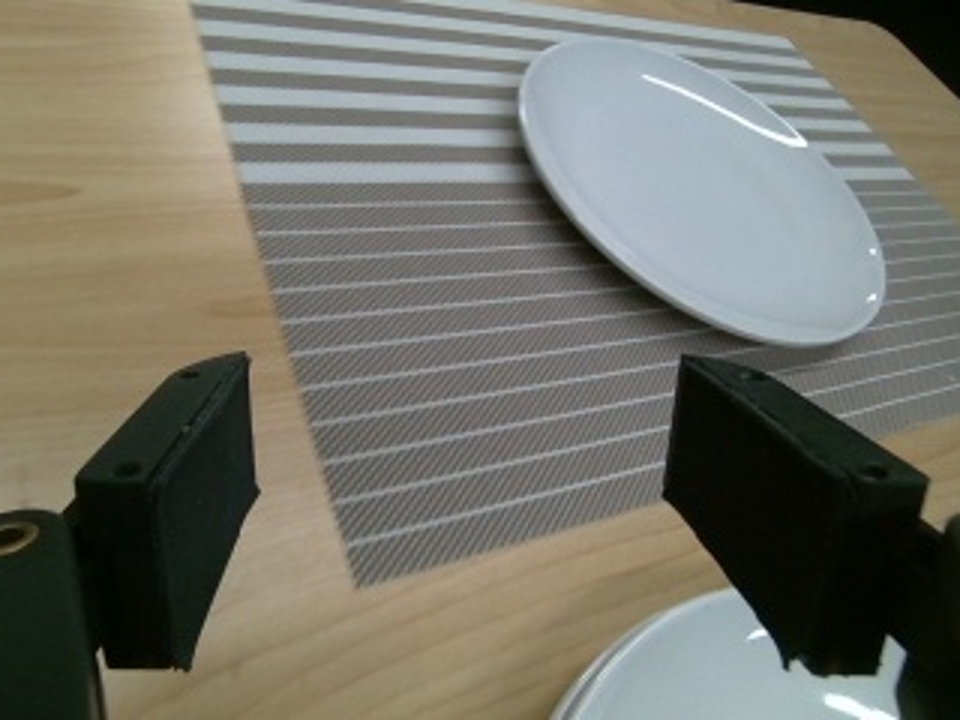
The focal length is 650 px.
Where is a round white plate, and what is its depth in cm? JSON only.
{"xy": [694, 187], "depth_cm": 33.6}
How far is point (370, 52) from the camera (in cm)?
31.2
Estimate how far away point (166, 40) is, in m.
0.272
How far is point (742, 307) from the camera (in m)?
0.285
